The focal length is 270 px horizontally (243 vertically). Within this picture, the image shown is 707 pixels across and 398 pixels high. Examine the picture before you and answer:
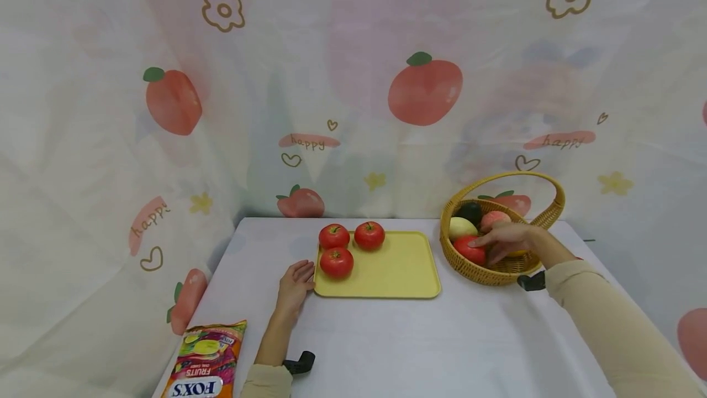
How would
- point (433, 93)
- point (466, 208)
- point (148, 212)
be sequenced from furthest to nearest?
point (466, 208) → point (433, 93) → point (148, 212)

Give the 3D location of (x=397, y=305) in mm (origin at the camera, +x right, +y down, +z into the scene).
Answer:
(130, 270, 613)

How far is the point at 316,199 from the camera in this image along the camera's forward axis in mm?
832

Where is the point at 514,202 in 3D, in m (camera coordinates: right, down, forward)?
(0.495, 0.008, 0.756)

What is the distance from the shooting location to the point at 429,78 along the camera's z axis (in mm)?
545

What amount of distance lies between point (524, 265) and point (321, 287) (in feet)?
1.69

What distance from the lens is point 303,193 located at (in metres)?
0.82

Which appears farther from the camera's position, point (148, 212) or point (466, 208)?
point (466, 208)

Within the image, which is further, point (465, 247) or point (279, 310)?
point (465, 247)

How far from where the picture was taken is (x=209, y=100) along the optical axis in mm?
615

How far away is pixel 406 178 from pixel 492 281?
34.2 cm

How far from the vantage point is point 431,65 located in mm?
526

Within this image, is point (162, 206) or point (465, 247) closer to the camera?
point (162, 206)

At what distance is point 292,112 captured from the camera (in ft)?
2.01

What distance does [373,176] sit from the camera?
71.7cm

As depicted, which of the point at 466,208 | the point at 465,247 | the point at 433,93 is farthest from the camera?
the point at 466,208

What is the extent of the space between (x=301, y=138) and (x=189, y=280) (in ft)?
1.50

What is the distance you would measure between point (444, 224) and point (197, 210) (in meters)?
0.62

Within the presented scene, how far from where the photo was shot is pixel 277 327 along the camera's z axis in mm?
509

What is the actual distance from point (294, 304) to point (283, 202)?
14.58 inches

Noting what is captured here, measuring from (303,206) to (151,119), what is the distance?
45.1 centimetres

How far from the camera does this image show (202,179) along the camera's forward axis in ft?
2.26

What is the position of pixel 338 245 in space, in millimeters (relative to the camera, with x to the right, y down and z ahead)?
(-5, 135, 709)
